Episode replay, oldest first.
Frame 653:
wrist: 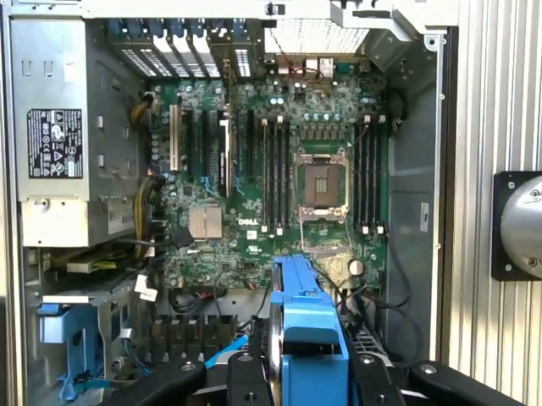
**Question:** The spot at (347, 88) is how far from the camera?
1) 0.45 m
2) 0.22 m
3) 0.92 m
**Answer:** 1

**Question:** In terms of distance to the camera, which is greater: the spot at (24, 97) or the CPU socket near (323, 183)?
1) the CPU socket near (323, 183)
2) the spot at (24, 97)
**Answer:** 1

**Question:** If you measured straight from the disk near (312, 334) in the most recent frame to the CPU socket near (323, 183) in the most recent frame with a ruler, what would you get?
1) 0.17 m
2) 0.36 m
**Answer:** 2

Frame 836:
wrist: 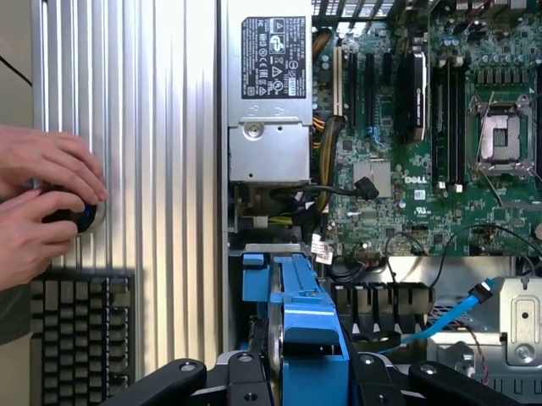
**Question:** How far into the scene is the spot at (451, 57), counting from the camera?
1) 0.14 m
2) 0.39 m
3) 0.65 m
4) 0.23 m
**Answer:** 2

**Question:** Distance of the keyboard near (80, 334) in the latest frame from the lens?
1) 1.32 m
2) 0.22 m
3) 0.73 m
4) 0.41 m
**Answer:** 4

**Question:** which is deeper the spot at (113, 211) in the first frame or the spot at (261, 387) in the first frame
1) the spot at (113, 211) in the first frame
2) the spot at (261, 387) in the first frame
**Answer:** 1

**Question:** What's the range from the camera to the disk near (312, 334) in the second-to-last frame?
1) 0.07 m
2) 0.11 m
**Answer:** 2

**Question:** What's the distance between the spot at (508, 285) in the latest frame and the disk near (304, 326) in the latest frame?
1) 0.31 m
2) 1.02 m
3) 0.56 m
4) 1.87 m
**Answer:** 1

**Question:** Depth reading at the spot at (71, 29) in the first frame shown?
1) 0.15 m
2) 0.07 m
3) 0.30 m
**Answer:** 3

